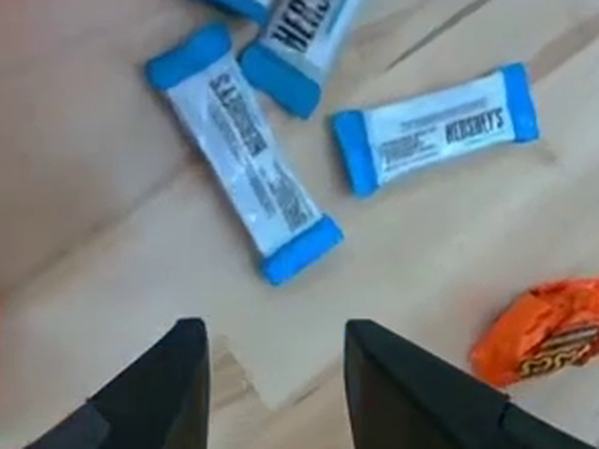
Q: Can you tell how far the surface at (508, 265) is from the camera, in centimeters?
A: Around 31.1 cm.
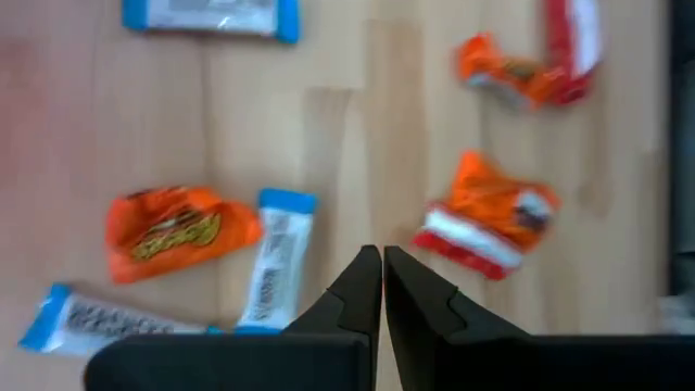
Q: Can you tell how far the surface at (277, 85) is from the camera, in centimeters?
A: Around 21.6 cm.
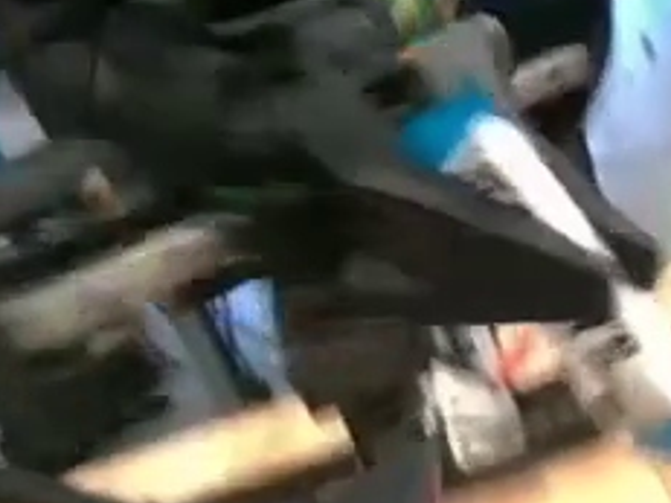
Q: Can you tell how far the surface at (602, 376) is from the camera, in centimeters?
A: Around 17.5 cm.
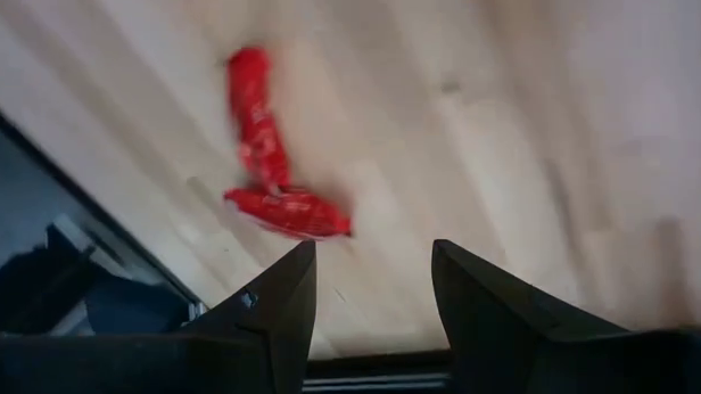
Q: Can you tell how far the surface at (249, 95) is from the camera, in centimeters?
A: Around 18.3 cm.
